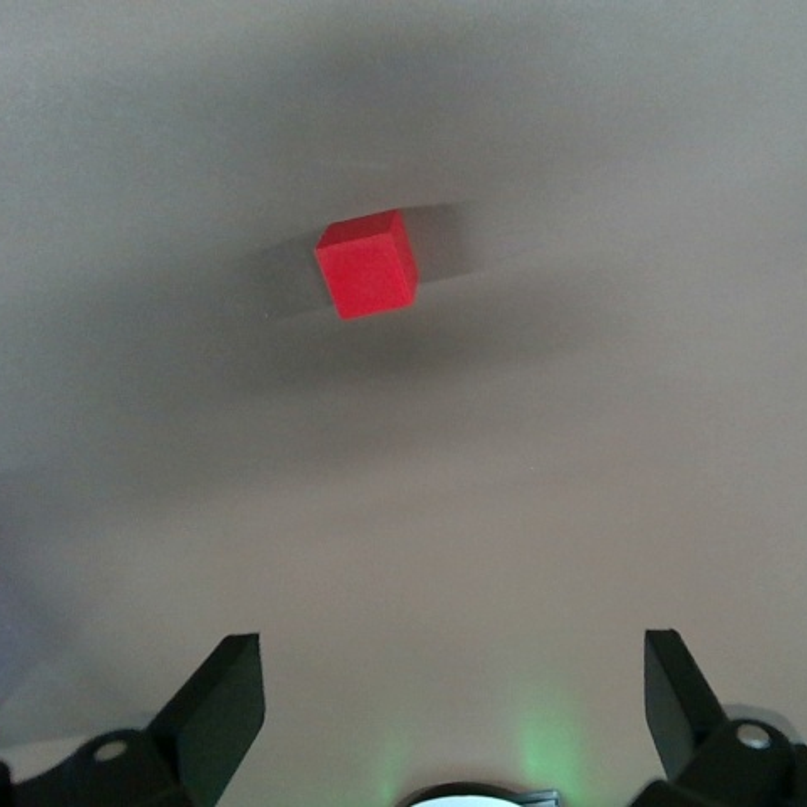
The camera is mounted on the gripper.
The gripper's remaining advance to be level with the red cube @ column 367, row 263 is 13.2 centimeters.
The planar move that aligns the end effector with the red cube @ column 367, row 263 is 4.4 centimeters left and 10.7 centimeters up.
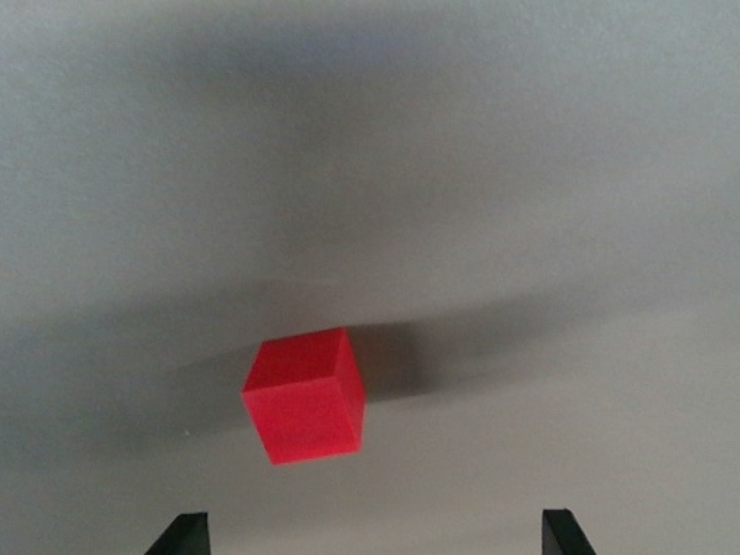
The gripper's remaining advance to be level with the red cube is 3.5 centimeters.
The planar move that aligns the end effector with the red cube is 2.6 centimeters left and 2.7 centimeters up.
